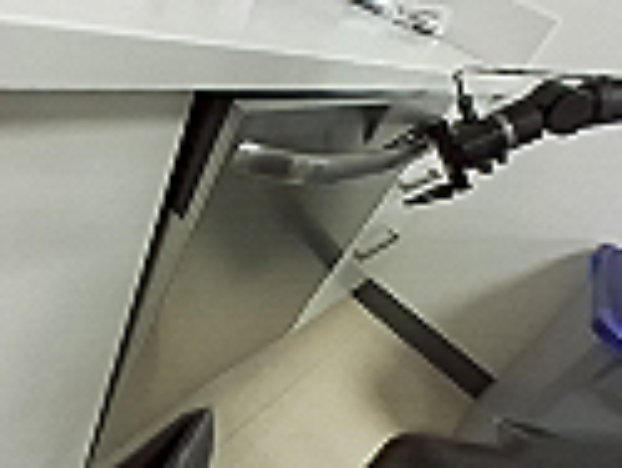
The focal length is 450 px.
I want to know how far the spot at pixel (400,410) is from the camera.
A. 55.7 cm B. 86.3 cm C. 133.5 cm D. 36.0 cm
C
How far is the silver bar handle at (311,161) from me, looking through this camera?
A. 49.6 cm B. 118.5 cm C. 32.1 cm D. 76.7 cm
A
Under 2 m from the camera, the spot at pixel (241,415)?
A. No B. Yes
B
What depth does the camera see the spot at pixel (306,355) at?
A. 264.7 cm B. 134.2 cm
B
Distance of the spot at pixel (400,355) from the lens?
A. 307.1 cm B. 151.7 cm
B
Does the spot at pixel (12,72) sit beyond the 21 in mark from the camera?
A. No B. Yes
A
